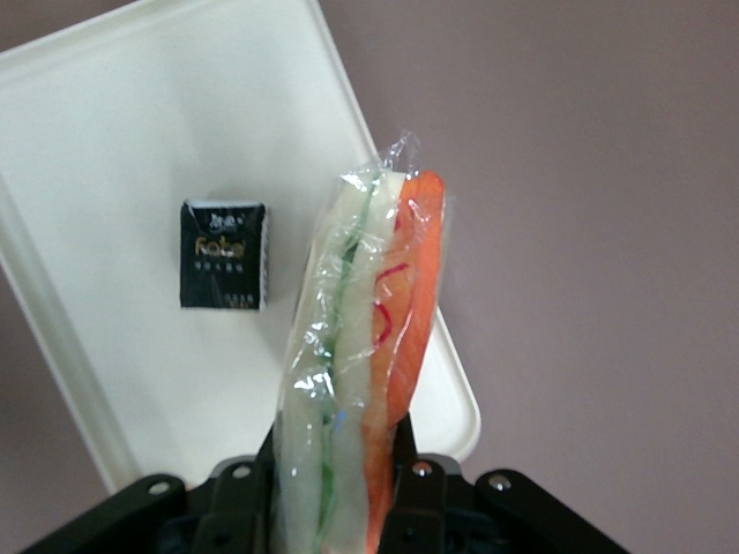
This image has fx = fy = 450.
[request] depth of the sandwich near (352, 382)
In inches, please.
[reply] 5.4
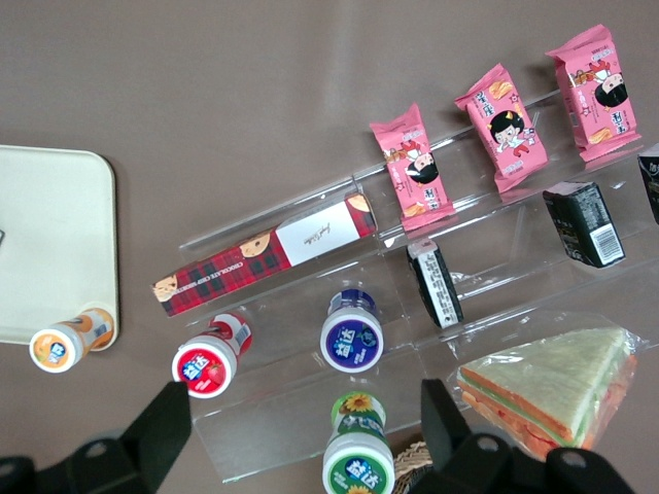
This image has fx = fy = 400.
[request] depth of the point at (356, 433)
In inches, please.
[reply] 12.1
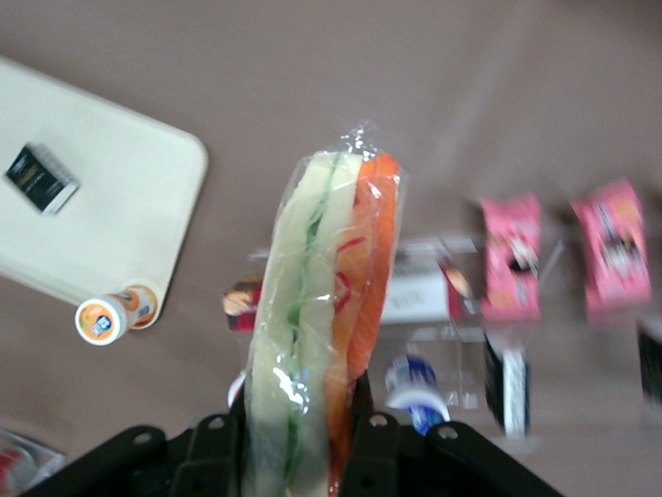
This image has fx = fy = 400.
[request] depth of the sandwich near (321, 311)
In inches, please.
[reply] 5.2
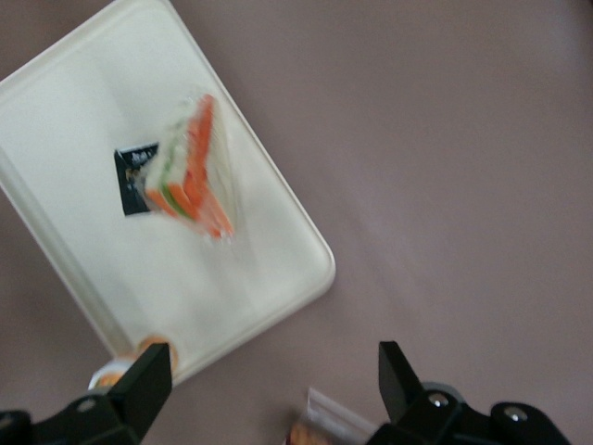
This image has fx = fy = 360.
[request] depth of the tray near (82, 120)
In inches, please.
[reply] 15.6
